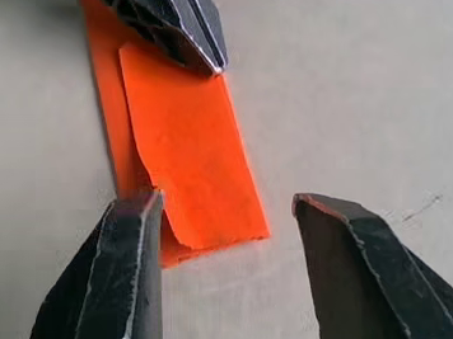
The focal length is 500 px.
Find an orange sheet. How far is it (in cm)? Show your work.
Position in the image: (174, 139)
Opposite edges: (106, 127), (227, 92)
Size in pixels = √((227 − 106)² + (127 − 92)²) = 126 px
Real size ≈ 4.3 cm
Depth = focal length × real size ÷ size in pixels = 500 × 4.3 ÷ 126 = 17.1 cm
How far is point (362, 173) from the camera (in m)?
0.161
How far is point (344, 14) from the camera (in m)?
0.189
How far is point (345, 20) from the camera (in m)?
0.188
